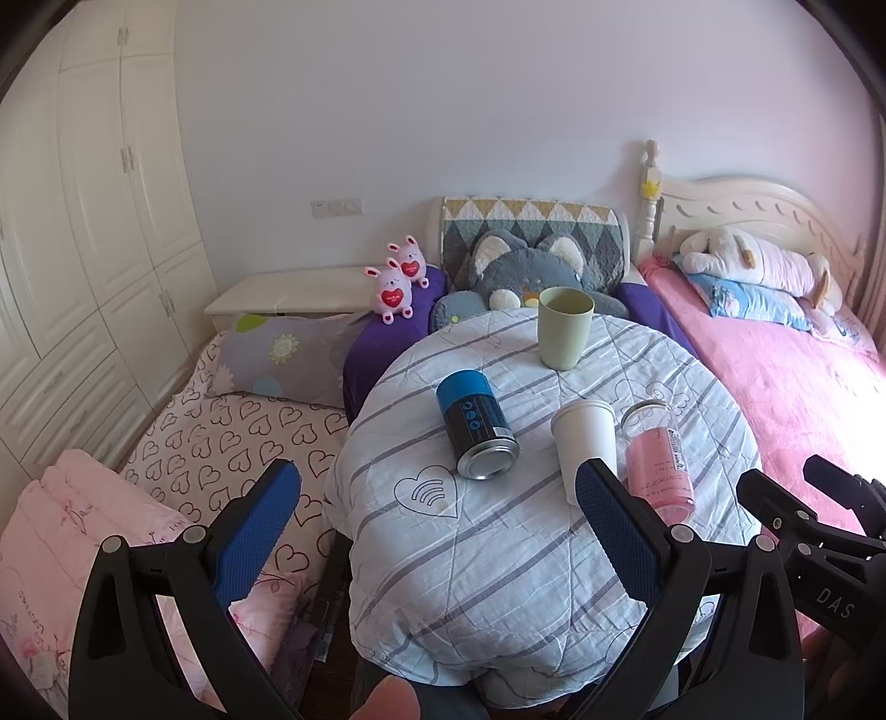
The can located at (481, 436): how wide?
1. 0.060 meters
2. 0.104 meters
1
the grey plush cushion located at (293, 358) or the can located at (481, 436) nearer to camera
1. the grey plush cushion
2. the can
2
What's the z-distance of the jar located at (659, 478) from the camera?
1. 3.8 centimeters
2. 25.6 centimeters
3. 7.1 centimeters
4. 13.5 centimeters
2
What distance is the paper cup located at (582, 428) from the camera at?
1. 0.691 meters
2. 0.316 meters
2
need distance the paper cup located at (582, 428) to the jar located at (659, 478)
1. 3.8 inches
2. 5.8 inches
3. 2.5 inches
1
